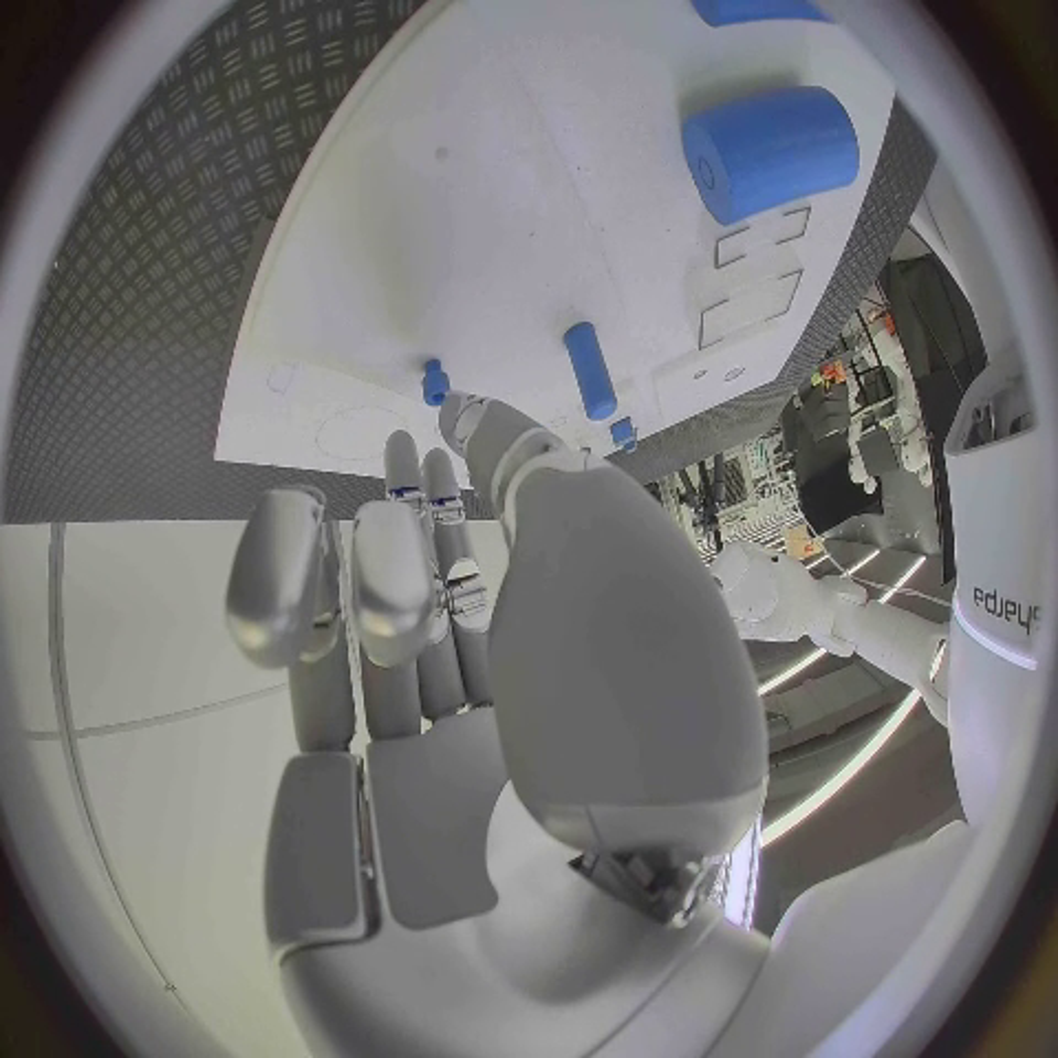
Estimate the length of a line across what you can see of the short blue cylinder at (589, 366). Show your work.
Physical size ~ 4.2 cm
Edge pixels: (577, 324), (604, 417)
Size in pixels = sqrt((604 - 577)**2 + (417 - 324)**2) = 97 px
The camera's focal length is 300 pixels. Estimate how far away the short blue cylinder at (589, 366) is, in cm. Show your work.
Depth = focal length * physical size / size in pixels = 300 * 4.2 / 97 = 13.0 cm
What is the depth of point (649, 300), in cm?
13.5
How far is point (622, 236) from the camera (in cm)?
9.8
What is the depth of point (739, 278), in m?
0.112
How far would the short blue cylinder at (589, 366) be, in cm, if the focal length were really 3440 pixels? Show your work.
Depth = focal length * physical size / size in pixels = 3440 * 4.2 / 97 = 148.9 cm
